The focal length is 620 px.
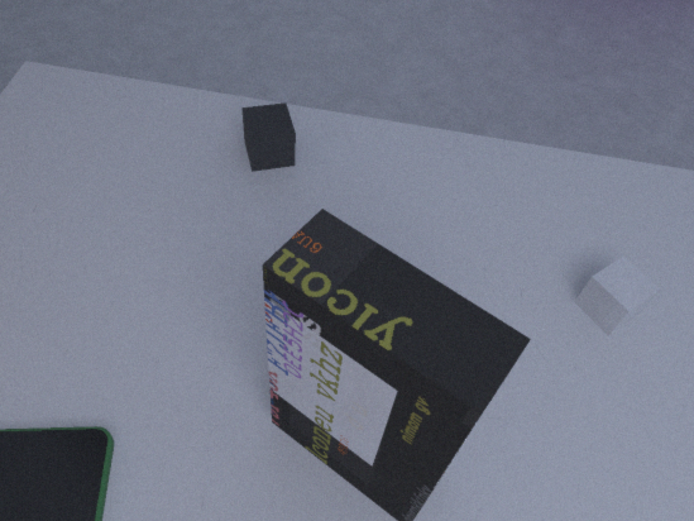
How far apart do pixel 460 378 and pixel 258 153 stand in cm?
30.2

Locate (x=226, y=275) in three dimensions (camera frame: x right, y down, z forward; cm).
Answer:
(-8.2, 1.0, 42.4)

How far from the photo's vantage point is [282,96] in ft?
5.698

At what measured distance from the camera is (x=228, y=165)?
48.5cm

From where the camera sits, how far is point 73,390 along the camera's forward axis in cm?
36.8

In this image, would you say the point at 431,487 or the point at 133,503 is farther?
the point at 133,503

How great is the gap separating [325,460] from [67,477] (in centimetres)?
13.8

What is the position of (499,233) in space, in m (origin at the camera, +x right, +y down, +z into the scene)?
(0.114, -0.020, 0.465)

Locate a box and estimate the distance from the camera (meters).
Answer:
[377,362], 0.229 meters

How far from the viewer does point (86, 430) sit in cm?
34.6

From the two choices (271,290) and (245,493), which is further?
(245,493)

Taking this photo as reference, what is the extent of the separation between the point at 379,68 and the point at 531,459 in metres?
1.630

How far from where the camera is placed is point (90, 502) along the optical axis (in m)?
0.323

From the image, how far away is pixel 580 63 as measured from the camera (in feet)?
6.342

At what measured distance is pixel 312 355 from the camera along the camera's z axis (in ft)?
0.863

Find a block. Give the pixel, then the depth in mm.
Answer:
(269, 137), 459 mm

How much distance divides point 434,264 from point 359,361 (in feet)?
0.706

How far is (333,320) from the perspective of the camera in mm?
230
